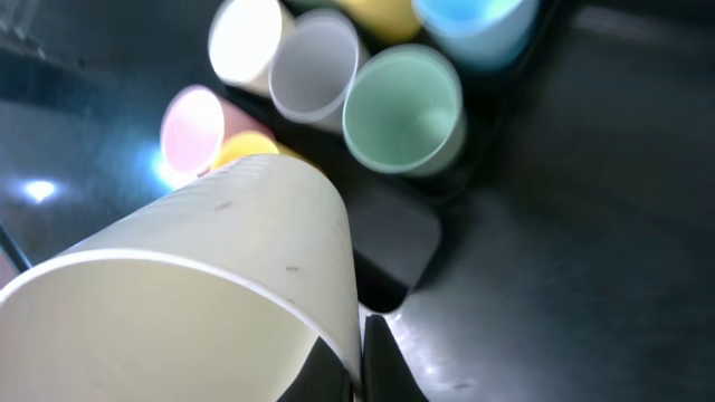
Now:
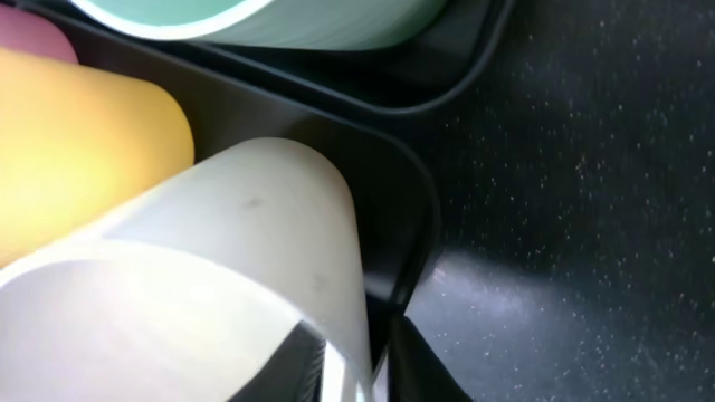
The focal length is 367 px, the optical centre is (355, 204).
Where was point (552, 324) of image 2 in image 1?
[483, 310]
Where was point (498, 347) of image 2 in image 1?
[458, 321]
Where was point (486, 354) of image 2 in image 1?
[451, 324]
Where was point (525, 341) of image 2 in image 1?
[470, 318]
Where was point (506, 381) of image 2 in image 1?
[460, 340]
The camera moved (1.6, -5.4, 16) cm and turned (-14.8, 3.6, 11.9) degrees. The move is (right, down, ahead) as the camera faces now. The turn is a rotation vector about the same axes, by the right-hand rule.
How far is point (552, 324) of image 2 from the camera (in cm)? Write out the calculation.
Same point in image 1: (483, 310)
Lens distortion: small
Corrected for the turn = (483, 310) rotated by (14.8, -3.6, -11.9) degrees = (463, 187)
Disparity in y = 187 - 324 = -137 px
Pixels from centre = 187 - 204 = -17 px
Depth = (focal length · move down - pixels from centre · move ahead) / disparity = (367 · (-5.4) - (-17) · 16) / (-137) = (-1981.8 - (-272)) / (-137) = -1709.8 / (-137) = 12.5 cm
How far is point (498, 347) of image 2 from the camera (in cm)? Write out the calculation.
Same point in image 1: (458, 321)
Lens distortion: small
Corrected for the turn = (458, 321) rotated by (14.8, -3.6, -11.9) degrees = (441, 202)
Disparity in y = 202 - 347 = -145 px
Pixels from centre = 202 - 204 = -2 px
Depth = (focal length · move down - pixels from centre · move ahead) / disparity = (367 · (-5.4) - (-2) · 16) / (-145) = (-1981.8 - (-32)) / (-145) = -1949.8 / (-145) = 13.4 cm
